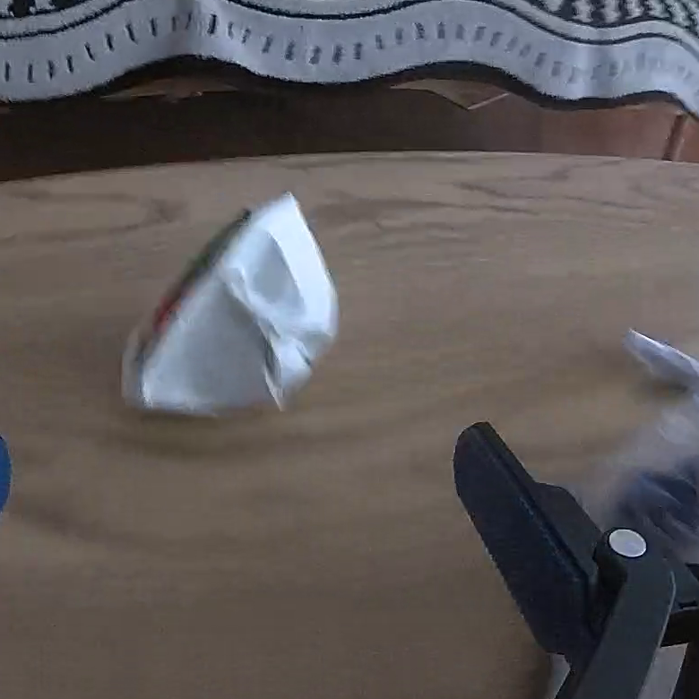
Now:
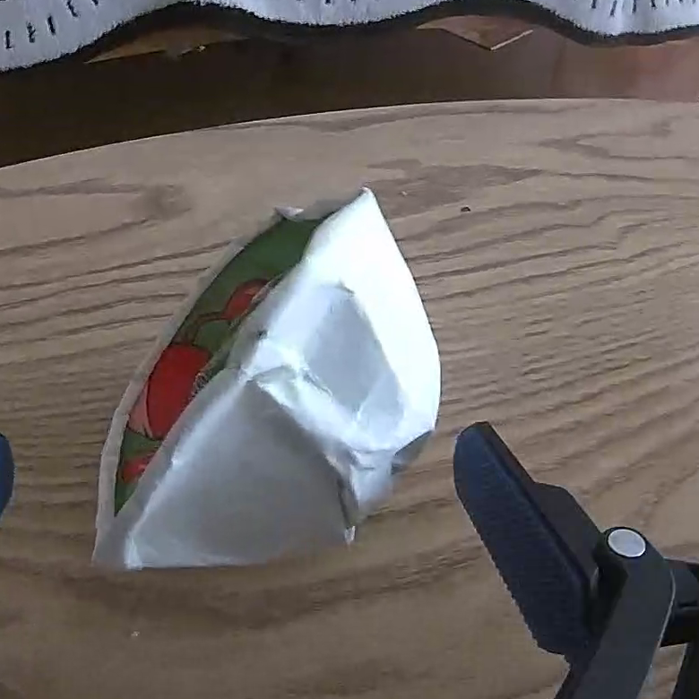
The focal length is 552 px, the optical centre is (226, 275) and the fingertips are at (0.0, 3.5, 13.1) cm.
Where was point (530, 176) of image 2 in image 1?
[447, 211]
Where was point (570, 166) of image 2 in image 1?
[477, 203]
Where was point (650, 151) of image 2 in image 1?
[548, 194]
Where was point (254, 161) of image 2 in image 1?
[235, 194]
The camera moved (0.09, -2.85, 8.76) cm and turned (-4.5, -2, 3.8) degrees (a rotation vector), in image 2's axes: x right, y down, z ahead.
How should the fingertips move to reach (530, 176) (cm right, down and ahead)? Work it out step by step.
In image 1: (447, 211)
Lens distortion: too large to triangulate
Estimated depth ≈ 19.5 cm
Right of the camera ≈ 12.2 cm
Down from the camera ≈ -4.0 cm
From the fingertips = (right, down, depth) − fingertips = (12.2, -4.0, 19.5) − (0.0, 3.5, 13.1) = (12.2, -7.5, 6.4) cm
Between the fingers? no
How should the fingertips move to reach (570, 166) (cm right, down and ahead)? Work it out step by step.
In image 1: (477, 203)
Lens distortion: too large to triangulate
Estimated depth ≈ 19.8 cm
Right of the camera ≈ 14.6 cm
Down from the camera ≈ -4.6 cm
From the fingertips = (right, down, depth) − fingertips = (14.6, -4.6, 19.8) − (0.0, 3.5, 13.1) = (14.6, -8.1, 6.7) cm
Between the fingers? no
